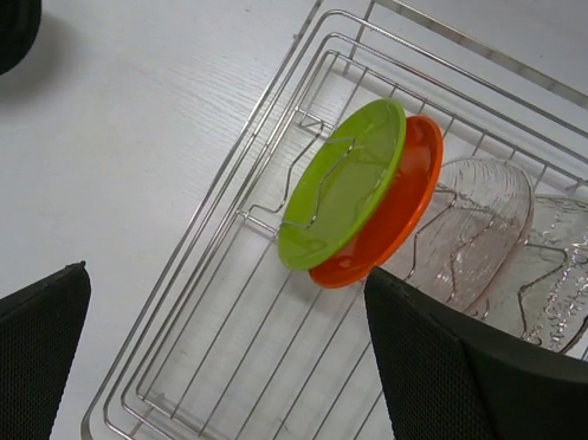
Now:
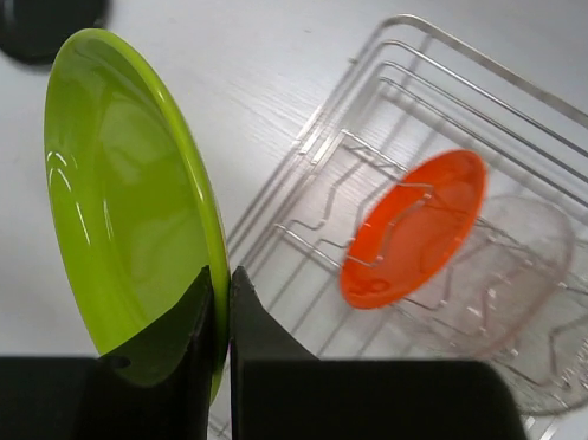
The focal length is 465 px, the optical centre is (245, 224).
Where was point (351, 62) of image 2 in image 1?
[295, 37]
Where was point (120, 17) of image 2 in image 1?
[48, 10]
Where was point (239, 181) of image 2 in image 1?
[191, 172]
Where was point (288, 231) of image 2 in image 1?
[248, 217]
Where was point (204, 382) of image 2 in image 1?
on the gripper
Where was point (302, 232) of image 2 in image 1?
[263, 216]
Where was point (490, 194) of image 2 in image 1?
[446, 159]
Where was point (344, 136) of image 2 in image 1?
[295, 114]
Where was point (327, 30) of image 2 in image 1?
[267, 6]
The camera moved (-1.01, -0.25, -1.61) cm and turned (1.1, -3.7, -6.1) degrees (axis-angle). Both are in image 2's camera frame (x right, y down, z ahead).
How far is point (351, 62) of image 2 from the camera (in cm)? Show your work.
Match in image 1: (295, 37)
Lens distortion: small
With the camera's turn undone = (295, 37) rotated by (-1.1, 3.7, 6.1) degrees = (344, 53)
Parallax in y = 53 - 62 = -9 px, too small to triangulate
Estimated depth ≈ 46.2 cm
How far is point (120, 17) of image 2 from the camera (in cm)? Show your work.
Match in image 1: (48, 10)
Lens distortion: small
With the camera's turn undone = (48, 10) rotated by (-1.1, 3.7, 6.1) degrees = (106, 8)
Parallax in x = 106 - 120 = -14 px
Pixels from centre = 106 - 245 = -139 px
Depth = (focal length · move right - pixels from centre · move ahead) / parallax = (465 · (-1.01) - (-139) · (-1.61)) / (-14) = (-469.65 - 223.79) / (-14) = -693.44 / (-14) = 49.5 cm
